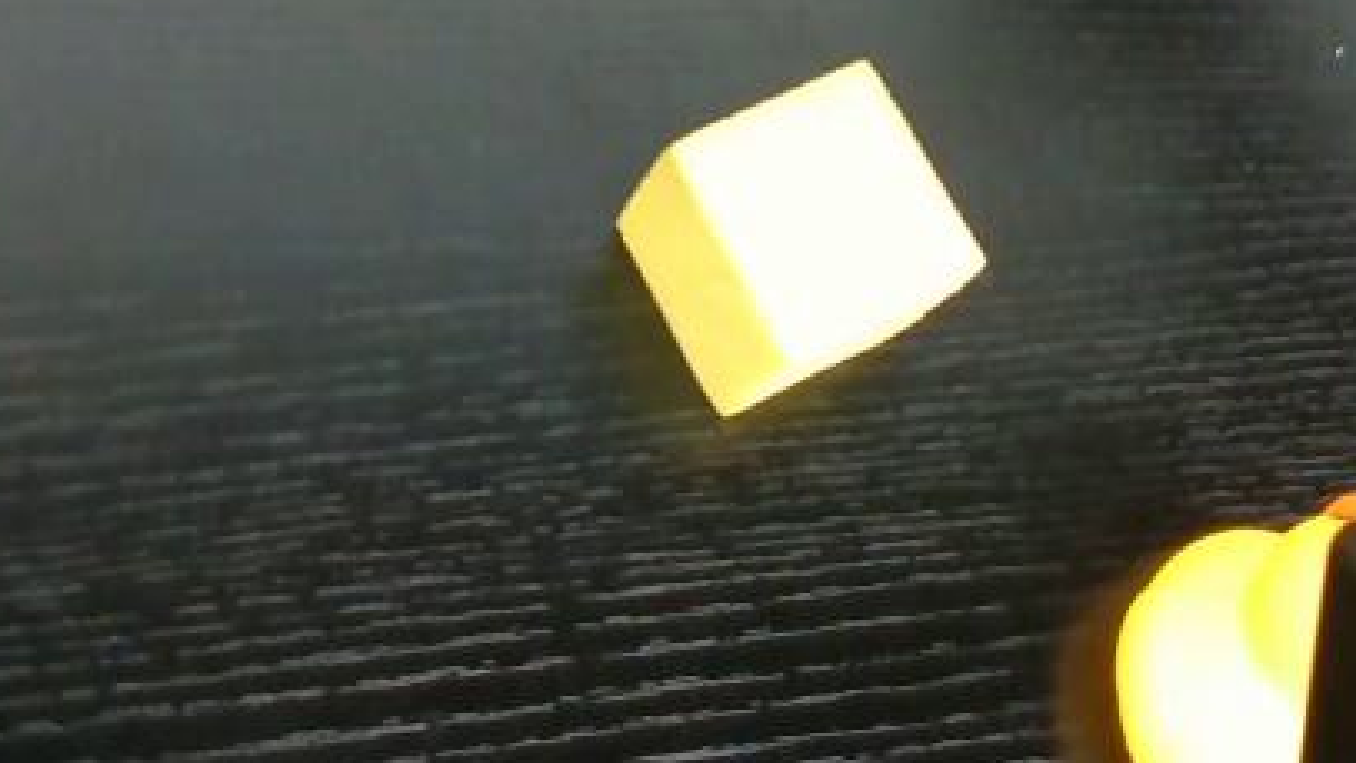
### Would the yellow cube seen at x=804, y=234 go between two walls 30 mm apart?
A. No
B. Yes
A

